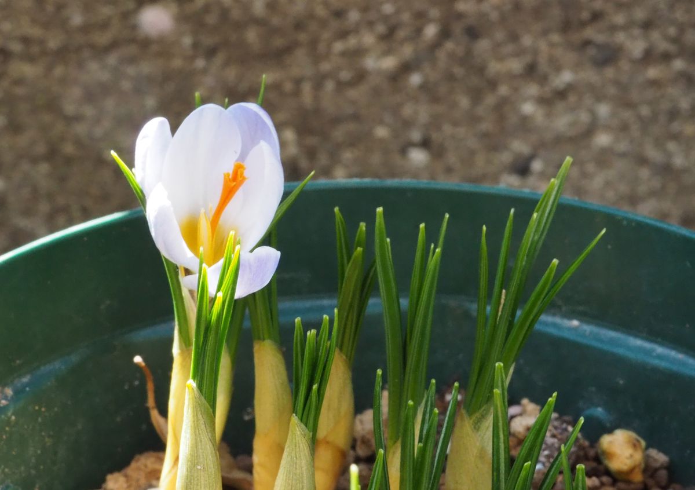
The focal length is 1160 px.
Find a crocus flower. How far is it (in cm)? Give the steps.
Pixel: (212, 190)
Opposite edges: (201, 105), (237, 297)
Size in pixels = sqrt((237 - 201)^2 + (297 - 105)^2) = 195 px
True size ≈ 3.7 cm
Distance = focal length * true size / size in pixels = 1160 * 3.7 / 195 = 22.0 cm
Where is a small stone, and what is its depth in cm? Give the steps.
Pixel: (623, 455)
Opposite edges: (612, 432), (636, 487)
Size in pixels = sqrt((636 - 612)^2 + (487 - 432)^2) = 60 px
True size ≈ 1.4 cm
Distance = focal length * true size / size in pixels = 1160 * 1.4 / 60 = 27.1 cm
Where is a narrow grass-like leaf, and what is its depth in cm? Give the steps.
Pixel: (390, 326)
Opposite edges: (380, 208), (386, 452)
Size in pixels = sqrt((386 - 380)^2 + (452 - 208)^2) = 244 px
True size ≈ 4.8 cm
Distance = focal length * true size / size in pixels = 1160 * 4.8 / 244 = 22.8 cm
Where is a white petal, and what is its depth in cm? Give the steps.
Pixel: (201, 160)
Opposite edges: (180, 218), (219, 105)
Size in pixels = sqrt((219 - 180)^2 + (218 - 105)^2) = 120 px
True size ≈ 2.3 cm
Distance = focal length * true size / size in pixels = 1160 * 2.3 / 120 = 22.2 cm
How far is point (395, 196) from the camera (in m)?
0.281
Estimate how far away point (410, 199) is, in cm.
28.1
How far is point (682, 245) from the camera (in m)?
0.262
